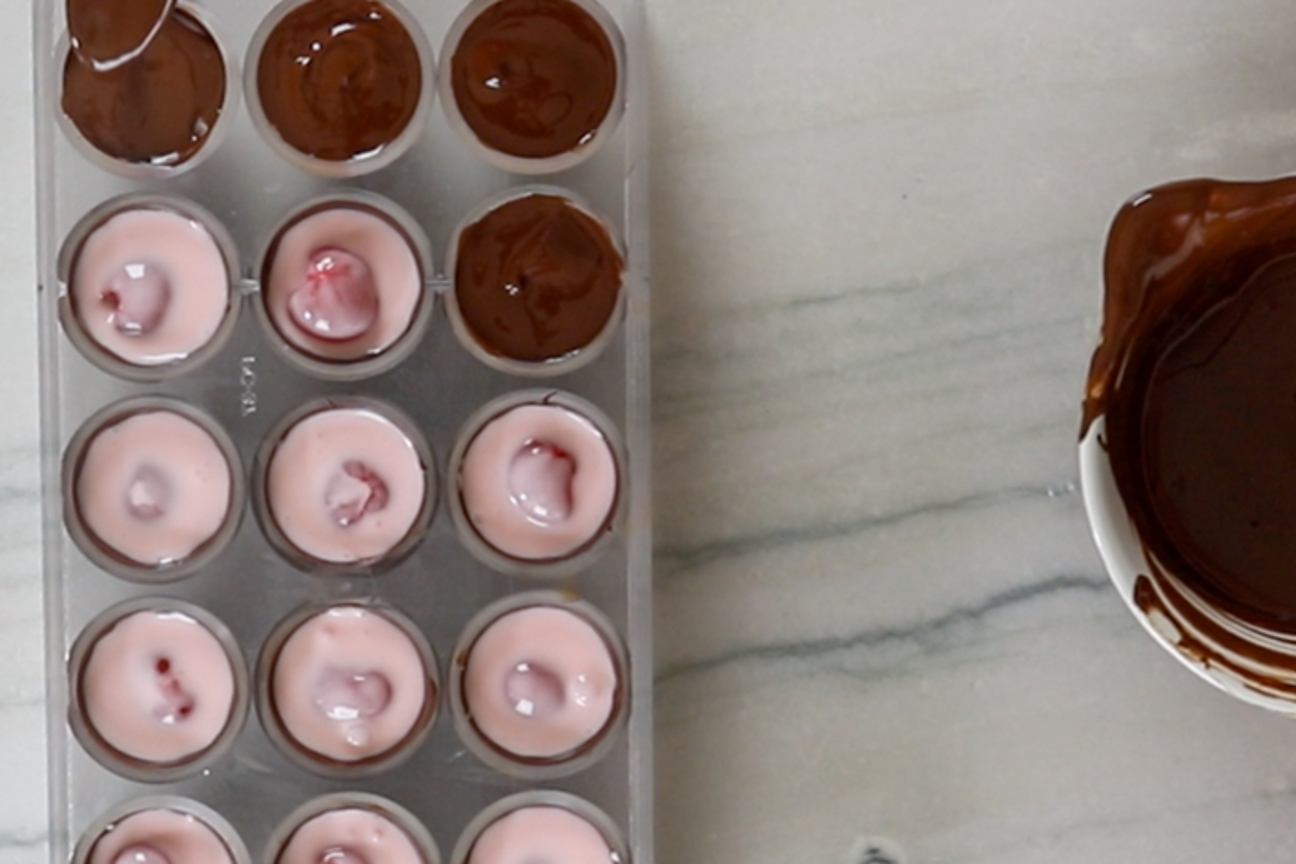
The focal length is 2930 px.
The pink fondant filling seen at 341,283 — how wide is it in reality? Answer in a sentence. The true width of the pink fondant filling seen at 341,283 is 3.3 cm.
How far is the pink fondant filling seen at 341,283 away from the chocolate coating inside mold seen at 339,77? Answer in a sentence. The distance separating the pink fondant filling seen at 341,283 and the chocolate coating inside mold seen at 339,77 is roughly 4.5 cm.
